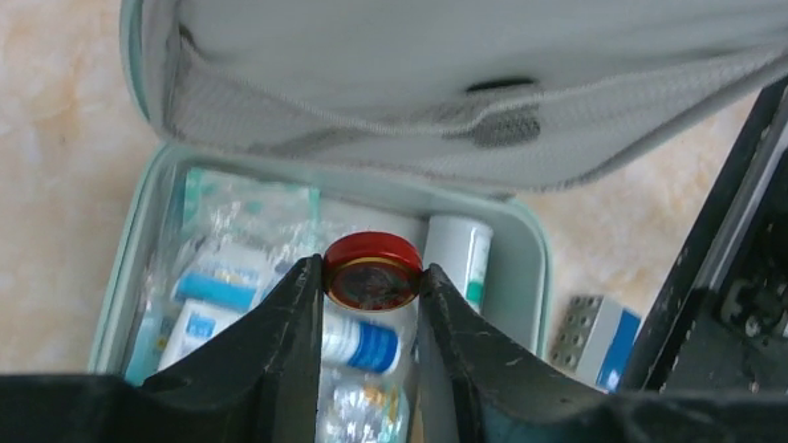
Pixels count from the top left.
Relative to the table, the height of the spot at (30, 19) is 0.0 cm.
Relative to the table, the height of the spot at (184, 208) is 3.6 cm.
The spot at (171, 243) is 4.1 cm above the table.
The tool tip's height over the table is 25.6 cm.
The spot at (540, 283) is 8.1 cm above the table.
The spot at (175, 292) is 4.5 cm above the table.
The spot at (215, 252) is 5.5 cm above the table.
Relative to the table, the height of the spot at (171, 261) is 4.3 cm.
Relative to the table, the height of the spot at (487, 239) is 4.7 cm.
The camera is 40.0 cm above the table.
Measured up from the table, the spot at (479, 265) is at 4.8 cm.
